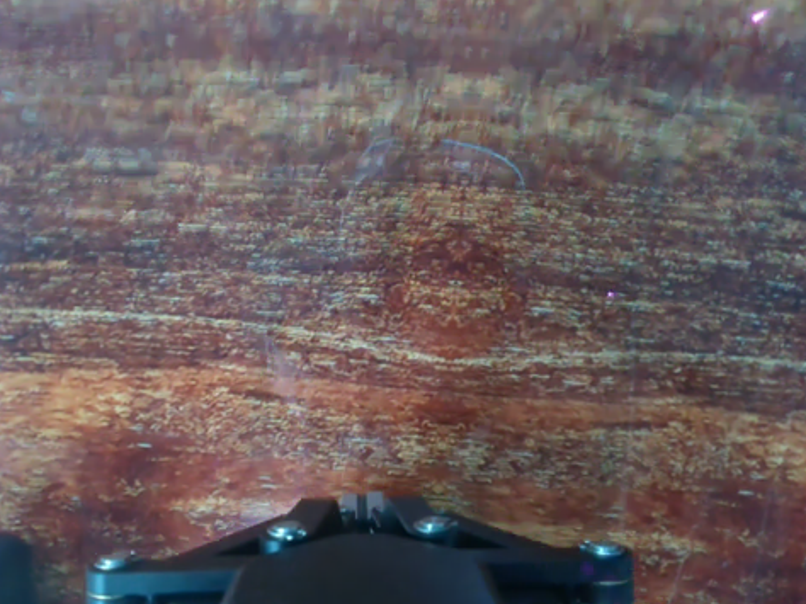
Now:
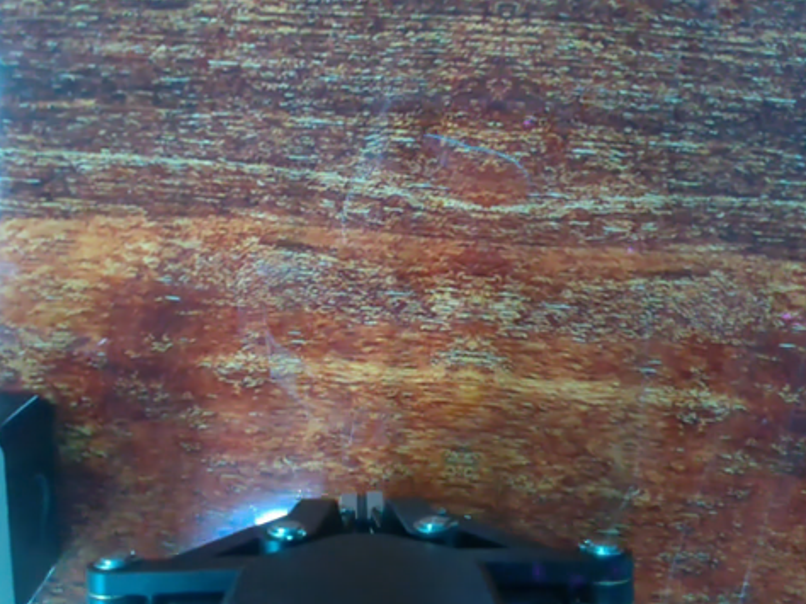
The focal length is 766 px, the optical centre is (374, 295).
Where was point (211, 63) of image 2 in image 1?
[180, 226]
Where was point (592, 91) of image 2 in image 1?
[549, 254]
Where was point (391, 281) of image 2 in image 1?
[358, 429]
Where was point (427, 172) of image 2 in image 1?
[391, 327]
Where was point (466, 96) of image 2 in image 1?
[428, 256]
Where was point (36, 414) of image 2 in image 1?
[12, 557]
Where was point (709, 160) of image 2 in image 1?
[665, 319]
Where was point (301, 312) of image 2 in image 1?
[271, 458]
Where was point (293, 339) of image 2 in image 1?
[263, 484]
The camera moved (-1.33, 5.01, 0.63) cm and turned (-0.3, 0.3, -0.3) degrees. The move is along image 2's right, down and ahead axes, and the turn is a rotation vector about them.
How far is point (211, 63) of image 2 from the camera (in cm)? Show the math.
In image 1: (180, 226)
Lens distortion: small
Without the rotation = (180, 226) rotated by (0.3, -0.3, 0.3) degrees = (176, 221)
Disparity in y = 221 - 63 = 158 px
Pixels from centre = 221 - 295 = -74 px
Depth = (focal length × move down - pixels from centre × move ahead) / disparity = (766 × 5.01 - (-74) × 0.63) / 158 = (3837.66 - (-46.62)) / 158 = 3884.28 / 158 = 24.6 cm
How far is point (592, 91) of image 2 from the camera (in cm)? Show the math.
In image 1: (549, 254)
Lens distortion: small
Without the rotation = (549, 254) rotated by (0.3, -0.3, 0.3) degrees = (545, 251)
Disparity in y = 251 - 91 = 160 px
Pixels from centre = 251 - 295 = -44 px
Depth = (focal length × move down - pixels from centre × move ahead) / disparity = (766 × 5.01 - (-44) × 0.63) / 160 = (3837.66 - (-27.72)) / 160 = 3865.38 / 160 = 24.2 cm
